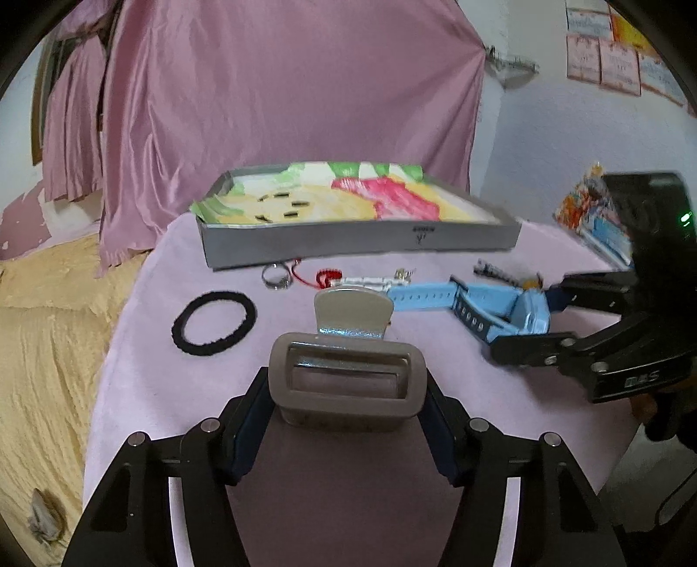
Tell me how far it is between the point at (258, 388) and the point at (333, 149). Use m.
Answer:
Roughly 1.022m.
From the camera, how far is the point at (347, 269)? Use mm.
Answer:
Roughly 209mm.
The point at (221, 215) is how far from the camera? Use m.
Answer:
Roughly 0.245m.
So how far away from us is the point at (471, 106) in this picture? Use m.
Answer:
Roughly 0.898m.
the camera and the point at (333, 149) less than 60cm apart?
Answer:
No.
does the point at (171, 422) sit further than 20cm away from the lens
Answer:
No.
